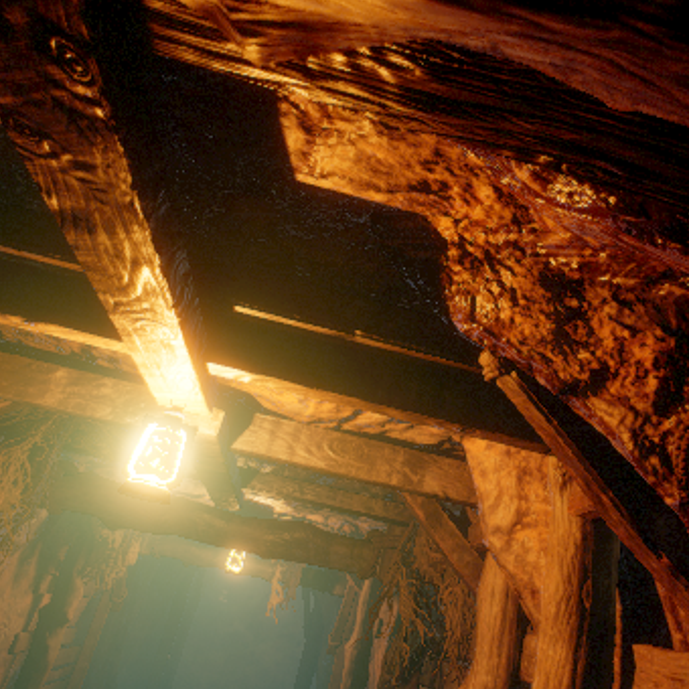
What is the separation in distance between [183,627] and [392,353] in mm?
22900

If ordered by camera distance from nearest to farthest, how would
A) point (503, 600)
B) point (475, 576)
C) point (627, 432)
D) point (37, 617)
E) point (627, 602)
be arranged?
point (627, 432) < point (627, 602) < point (503, 600) < point (475, 576) < point (37, 617)

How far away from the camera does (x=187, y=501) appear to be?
6.80 meters

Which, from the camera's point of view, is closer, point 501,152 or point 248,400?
point 501,152

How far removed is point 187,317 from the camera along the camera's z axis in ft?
8.12

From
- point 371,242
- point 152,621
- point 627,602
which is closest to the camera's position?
point 371,242

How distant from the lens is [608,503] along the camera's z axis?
2.41m

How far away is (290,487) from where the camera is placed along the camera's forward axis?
633cm

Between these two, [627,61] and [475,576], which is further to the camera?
[475,576]

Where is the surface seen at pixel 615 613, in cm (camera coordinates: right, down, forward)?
(127, 125, 296)

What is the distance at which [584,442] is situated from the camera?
245 centimetres

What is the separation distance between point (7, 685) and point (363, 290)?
10.3m

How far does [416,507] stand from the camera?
195 inches

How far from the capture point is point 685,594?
2.33m

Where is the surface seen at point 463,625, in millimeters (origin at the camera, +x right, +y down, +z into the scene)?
(907, 2073, 4880)

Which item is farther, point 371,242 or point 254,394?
point 254,394

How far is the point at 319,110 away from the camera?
72.4 inches

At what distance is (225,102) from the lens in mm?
1958

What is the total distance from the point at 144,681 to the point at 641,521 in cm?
2225

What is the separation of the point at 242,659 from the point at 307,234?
81.6ft

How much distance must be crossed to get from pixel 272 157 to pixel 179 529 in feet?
17.4

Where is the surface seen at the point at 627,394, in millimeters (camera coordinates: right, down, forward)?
(983, 170, 2150)

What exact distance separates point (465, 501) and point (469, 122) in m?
3.65
